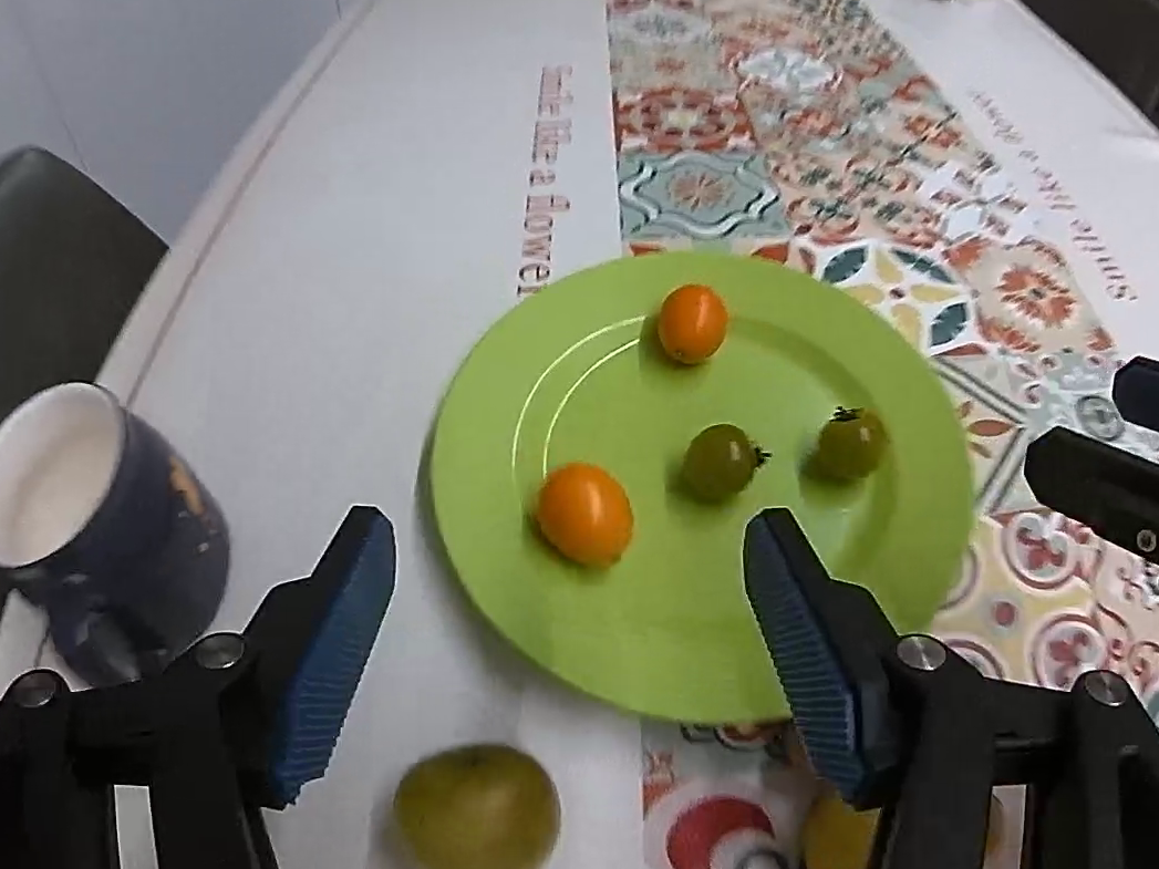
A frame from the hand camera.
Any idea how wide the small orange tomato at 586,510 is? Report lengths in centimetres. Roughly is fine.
roughly 4 cm
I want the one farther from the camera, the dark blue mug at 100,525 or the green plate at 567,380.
the green plate
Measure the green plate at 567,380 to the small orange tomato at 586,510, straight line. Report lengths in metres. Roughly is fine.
roughly 0.08 m
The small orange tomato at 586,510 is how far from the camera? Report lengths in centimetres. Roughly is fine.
roughly 23 cm
